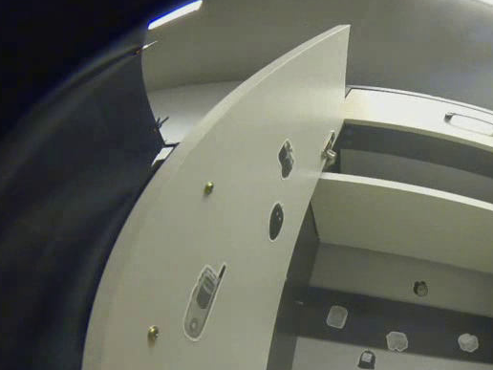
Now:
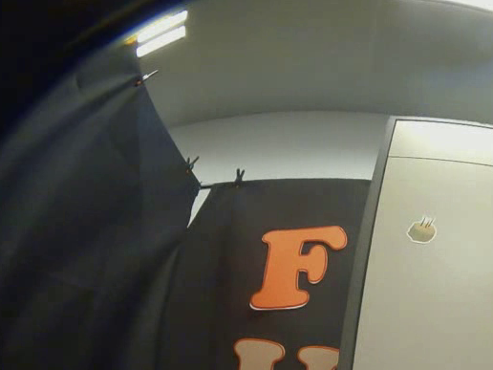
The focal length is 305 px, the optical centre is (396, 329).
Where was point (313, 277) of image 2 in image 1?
hidden
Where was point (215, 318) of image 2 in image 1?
hidden
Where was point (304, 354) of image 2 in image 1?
hidden
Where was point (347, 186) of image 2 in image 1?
hidden
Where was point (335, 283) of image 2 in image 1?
hidden
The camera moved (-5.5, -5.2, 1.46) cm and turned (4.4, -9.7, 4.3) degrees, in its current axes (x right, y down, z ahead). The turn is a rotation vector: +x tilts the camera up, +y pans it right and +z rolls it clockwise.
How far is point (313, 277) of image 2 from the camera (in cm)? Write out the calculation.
Same point in image 1: hidden, so can't triangulate
Depth by eye ≈ 80.3 cm
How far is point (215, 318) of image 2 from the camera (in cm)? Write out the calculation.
Same point in image 1: hidden, so can't triangulate
Depth by eye ≈ 76.4 cm
